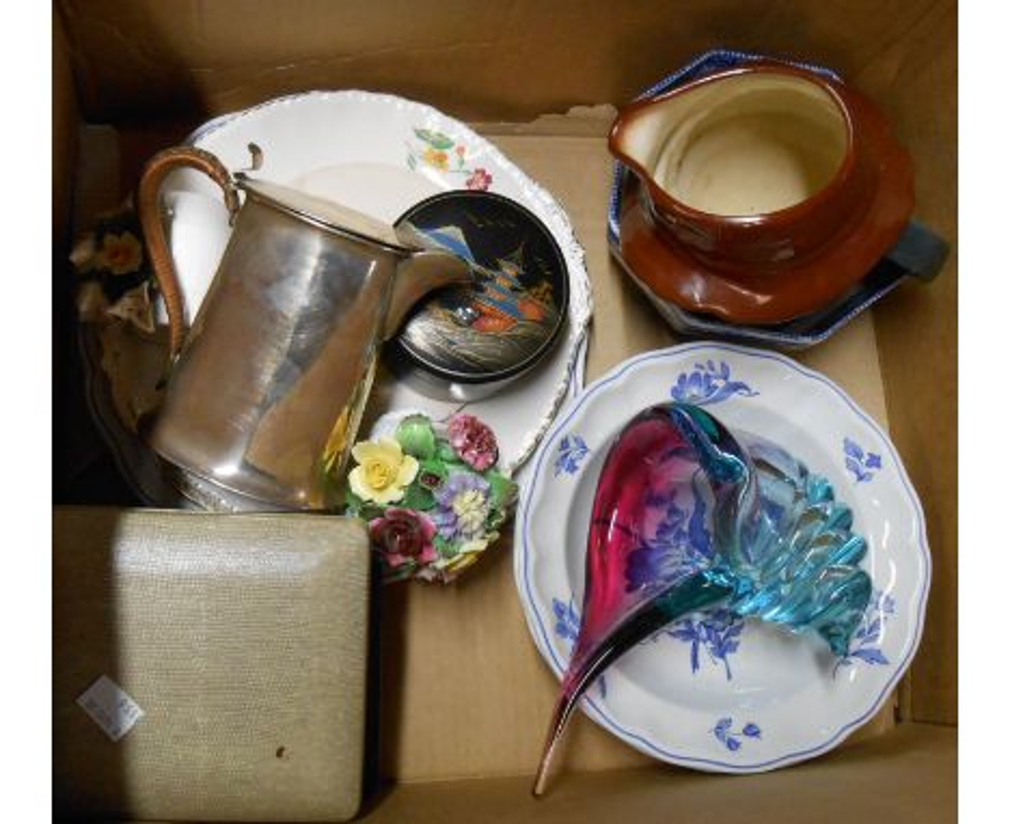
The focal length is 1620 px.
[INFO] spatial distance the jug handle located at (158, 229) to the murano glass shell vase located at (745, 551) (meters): 0.382
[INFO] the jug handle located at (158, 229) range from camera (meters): 0.882
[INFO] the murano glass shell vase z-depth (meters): 0.952
